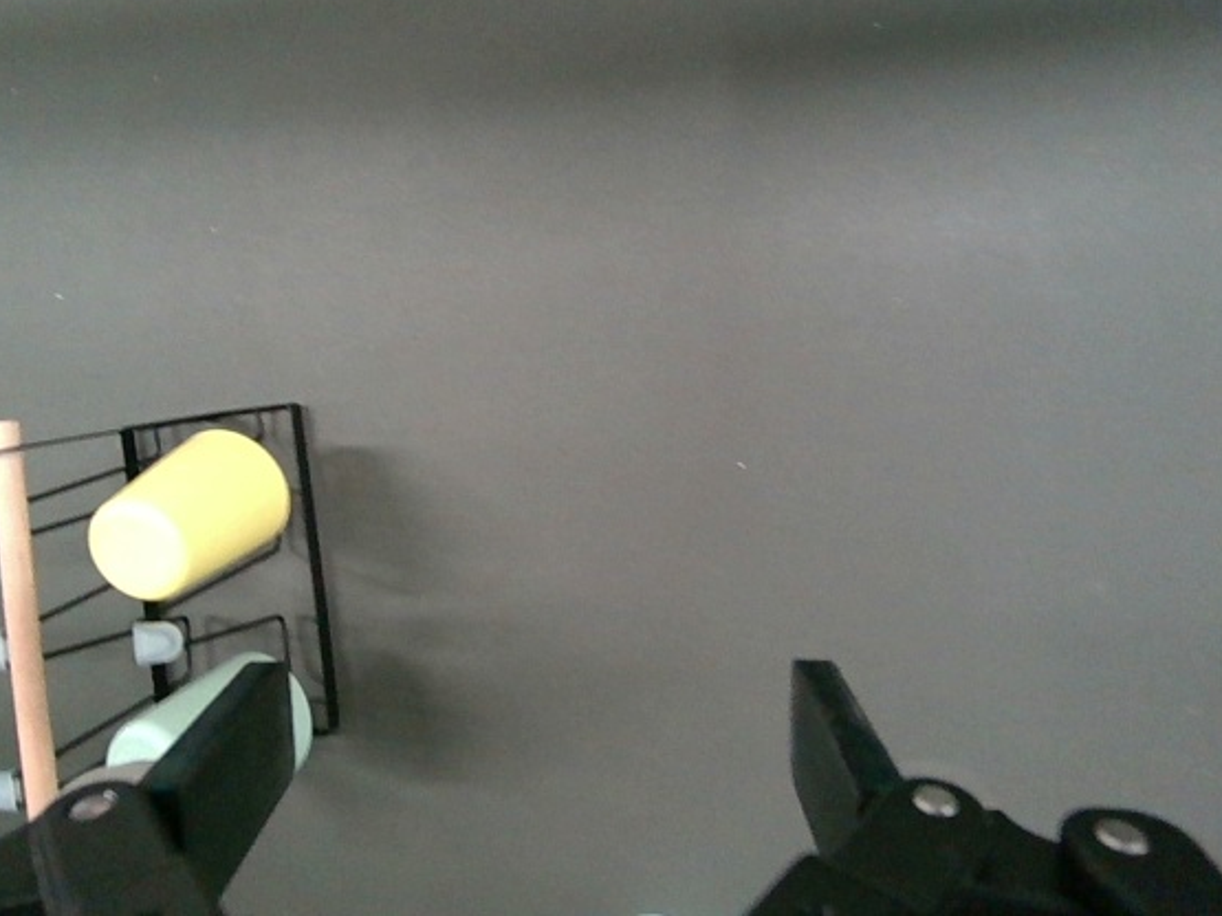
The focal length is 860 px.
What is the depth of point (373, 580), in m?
0.57
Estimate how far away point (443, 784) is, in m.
0.57
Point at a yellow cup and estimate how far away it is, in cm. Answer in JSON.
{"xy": [210, 503], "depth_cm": 46.2}
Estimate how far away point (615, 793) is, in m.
0.55
